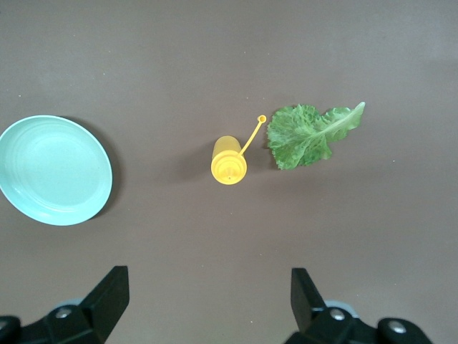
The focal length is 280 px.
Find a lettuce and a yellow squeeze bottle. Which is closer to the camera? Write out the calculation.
Lettuce: pixel (299, 132), depth: about 48.0 cm
Yellow squeeze bottle: pixel (227, 160), depth: about 35.8 cm
Depths: 35.8 < 48.0
Closer to the camera: yellow squeeze bottle
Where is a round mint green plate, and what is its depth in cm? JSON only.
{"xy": [56, 175], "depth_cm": 49.9}
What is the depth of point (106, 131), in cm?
48.7
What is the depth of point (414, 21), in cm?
45.7
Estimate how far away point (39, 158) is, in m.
0.49
